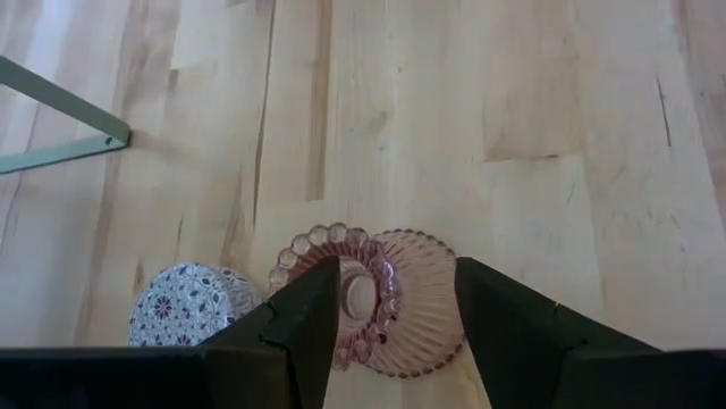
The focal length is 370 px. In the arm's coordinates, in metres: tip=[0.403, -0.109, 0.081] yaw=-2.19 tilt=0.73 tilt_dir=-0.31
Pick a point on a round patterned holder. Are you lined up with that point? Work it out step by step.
Round patterned holder: at (197, 297)
Spot straight below the gripper: (428, 297)
Offset right in the image ~ -0.103 m
Offset up in the image ~ 0.000 m
Image right, in the arm's axes = (cos(yaw), sin(yaw)) = (cos(-2.19), sin(-2.19)) = (-0.580, -0.814)
Image up, in the arm's axes = (-sin(yaw), cos(yaw)) = (0.814, -0.580)
Move = offset right * image right + offset up * image up = -0.103 * (-0.580, -0.814) + 0.000 * (0.814, -0.580) = (0.060, 0.084) m
New position = tip + move = (0.403, -0.109) + (0.060, 0.084) = (0.463, -0.025) m
Length of the move = sqrt(0.060**2 + 0.084**2) = 0.103 m
Lined up (within 0.02 m)? 0.103 >= 0.02, so no
